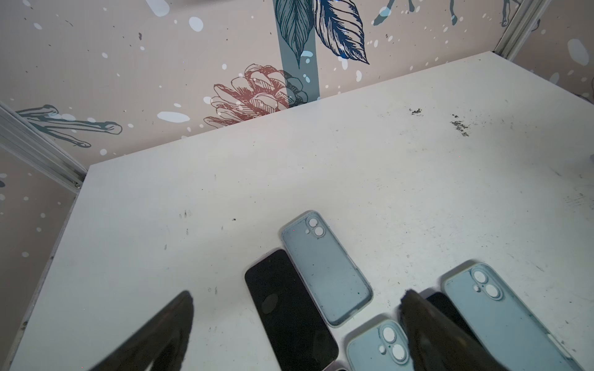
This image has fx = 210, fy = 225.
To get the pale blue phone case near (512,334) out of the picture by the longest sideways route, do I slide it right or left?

left

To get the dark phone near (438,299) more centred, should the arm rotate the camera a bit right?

yes

